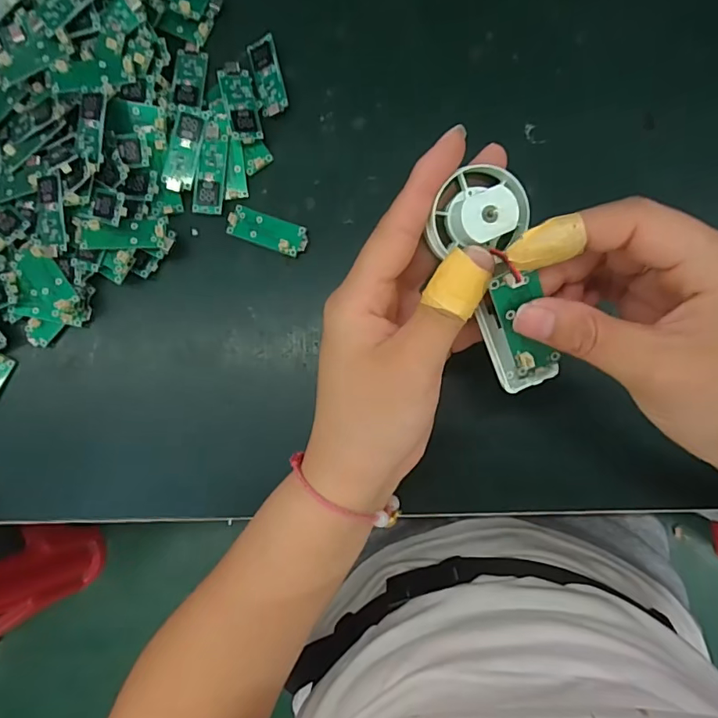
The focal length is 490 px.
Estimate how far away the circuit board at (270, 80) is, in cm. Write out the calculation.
Edge pixels: (258, 39), (277, 114)
Real span ~ 4.8 cm
Span in the image = sqrt((277 - 258)**2 + (114 - 39)**2) = 77 px
Distance from the camera = focal length * real span / span in the image = 490 * 4.8 / 77 = 30.5 cm
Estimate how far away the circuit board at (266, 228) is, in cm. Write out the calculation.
Edge pixels: (227, 217), (307, 245)
Real span ~ 5.2 cm
Span in the image = sqrt((307 - 227)**2 + (245 - 217)**2) = 85 px
Distance from the camera = focal length * real span / span in the image = 490 * 5.2 / 85 = 30.0 cm
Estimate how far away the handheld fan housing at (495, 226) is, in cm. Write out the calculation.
Edge pixels: (467, 165), (514, 394)
Real span ~ 9.0 cm
Span in the image = sqrt((514 - 467)**2 + (394 - 165)**2) = 234 px
Distance from the camera = focal length * real span / span in the image = 490 * 9.0 / 234 = 18.8 cm
